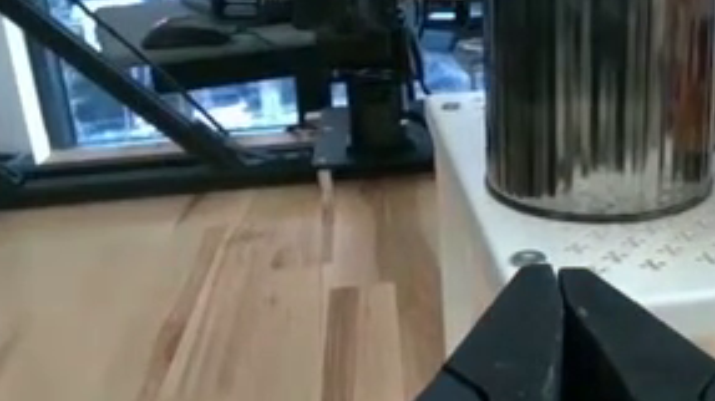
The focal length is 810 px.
The camera is separated from pixel <110, 372> by 497 mm.
Pixel <145, 247> appears at a camera distance of 670 mm.
Measured from the camera, pixel <292, 222> is 682 mm away.
Of pixel <100, 158> and pixel <686, 262>, the shallower in depth is pixel <686, 262>.
